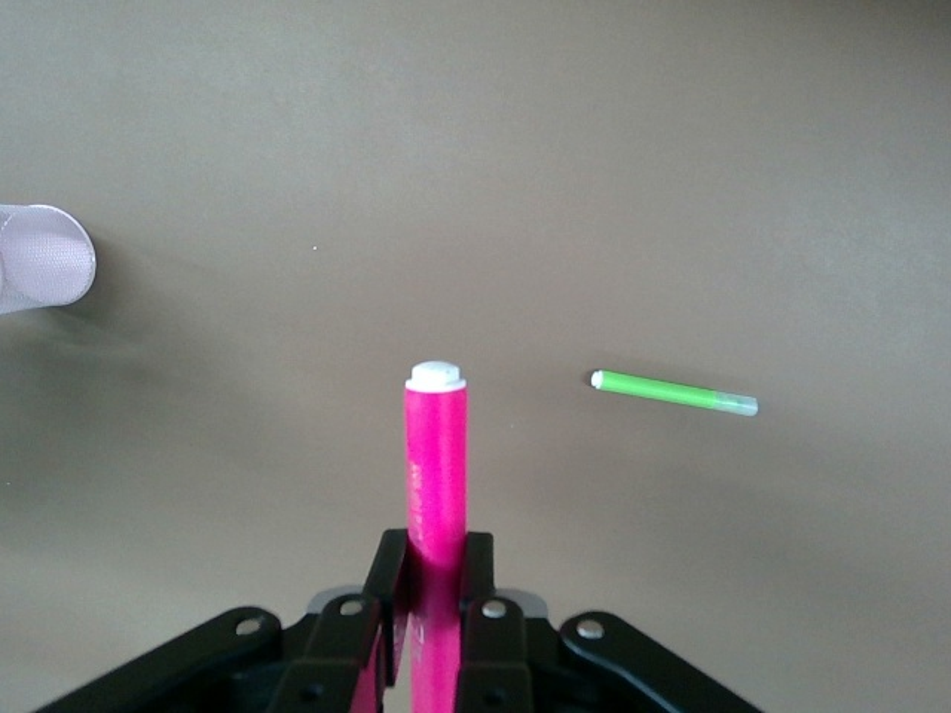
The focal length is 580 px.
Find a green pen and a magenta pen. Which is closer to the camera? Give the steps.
Green pen: pixel (678, 395), depth ≈ 46.0 cm
Magenta pen: pixel (436, 476), depth ≈ 14.2 cm
Depths: 14.2 < 46.0
Answer: magenta pen
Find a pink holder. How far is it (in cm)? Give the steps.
Location: (43, 257)
Edge pixels: (48, 205), (48, 306)
Size in pixels = 306 − 205 = 101 px
True size ≈ 8.2 cm
Distance = focal length × true size / size in pixels = 580 × 8.2 / 101 = 47.1 cm
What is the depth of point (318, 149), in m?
0.442
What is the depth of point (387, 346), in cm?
47.4
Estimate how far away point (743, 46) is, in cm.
40.9
